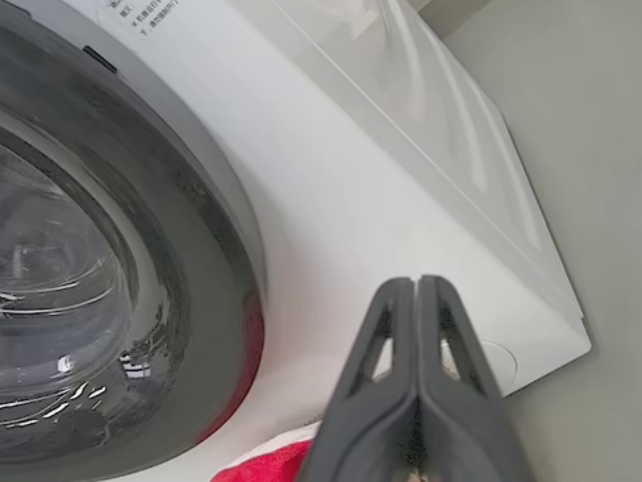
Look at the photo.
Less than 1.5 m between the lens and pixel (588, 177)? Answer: Yes
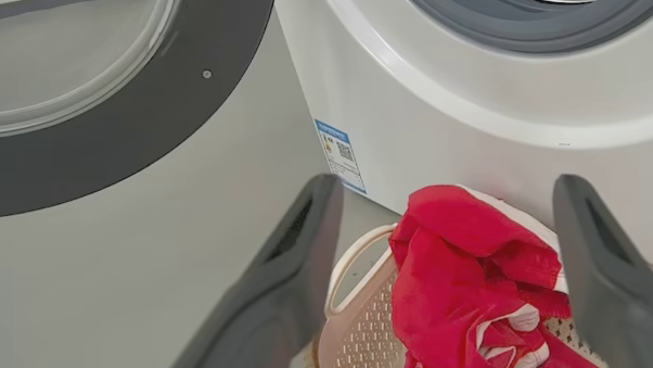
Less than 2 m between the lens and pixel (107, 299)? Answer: Yes
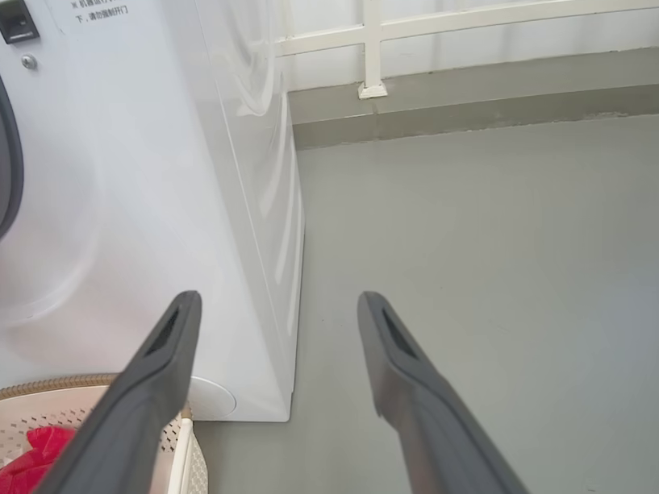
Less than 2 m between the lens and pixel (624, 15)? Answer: Yes
